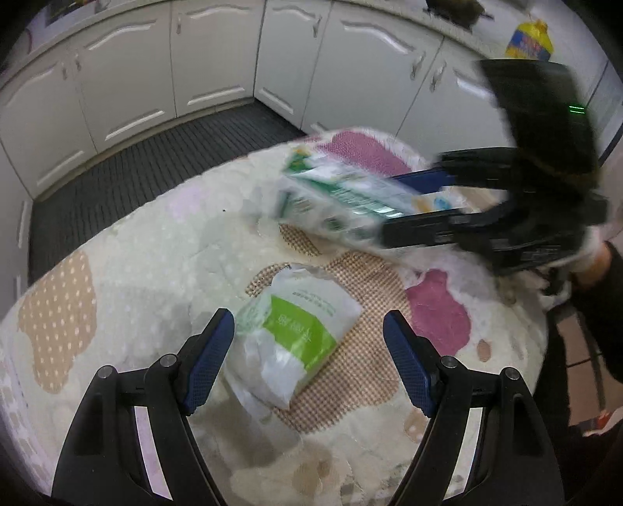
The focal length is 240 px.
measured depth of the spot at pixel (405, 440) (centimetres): 11.5
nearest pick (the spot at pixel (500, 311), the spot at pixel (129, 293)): spot at pixel (129, 293)
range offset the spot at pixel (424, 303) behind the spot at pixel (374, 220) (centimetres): 3.3
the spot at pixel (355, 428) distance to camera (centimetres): 11.7
